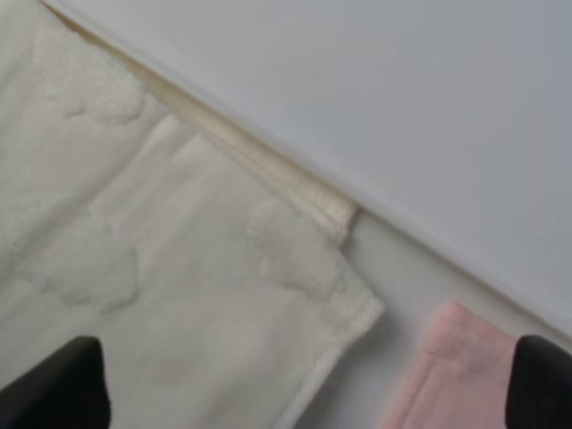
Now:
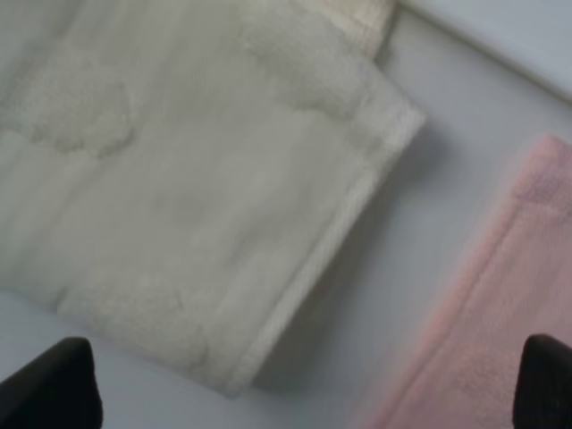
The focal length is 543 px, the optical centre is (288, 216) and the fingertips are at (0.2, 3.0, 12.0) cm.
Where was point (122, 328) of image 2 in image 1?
out of view
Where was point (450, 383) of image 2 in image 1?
out of view
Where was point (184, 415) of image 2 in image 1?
out of view
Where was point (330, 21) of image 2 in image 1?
[312, 217]
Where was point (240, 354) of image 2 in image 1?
out of view
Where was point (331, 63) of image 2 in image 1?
[316, 255]
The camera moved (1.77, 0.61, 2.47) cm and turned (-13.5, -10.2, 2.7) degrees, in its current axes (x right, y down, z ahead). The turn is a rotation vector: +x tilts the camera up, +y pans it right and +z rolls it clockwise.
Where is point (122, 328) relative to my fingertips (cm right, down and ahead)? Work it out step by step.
Match in image 1: out of view, so can't triangulate
Depth: about 16.8 cm
Right of the camera = (x - centre x) * depth / focal length = (122 - 288) * 16.8 / 543 = -5.1 cm
Down from the camera = (y - centre y) * depth / focal length = (328 - 216) * 16.8 / 543 = 3.5 cm
From the fingertips = (right, down, depth) - fingertips = (-5.1, 3.5, 16.8) - (0.2, 3.0, 12.0) = (-5.3, 0.5, 4.8) cm
Between the fingers? no
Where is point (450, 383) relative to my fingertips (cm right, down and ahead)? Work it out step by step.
Match in image 1: out of view, so can't triangulate
Depth: about 17.7 cm
Right of the camera = (x - centre x) * depth / focal length = (450 - 288) * 17.7 / 543 = 5.3 cm
Down from the camera = (y - centre y) * depth / focal length = (383 - 216) * 17.7 / 543 = 5.4 cm
From the fingertips = (right, down, depth) - fingertips = (5.3, 5.4, 17.7) - (0.2, 3.0, 12.0) = (5.1, 2.4, 5.7) cm
Between the fingers? no
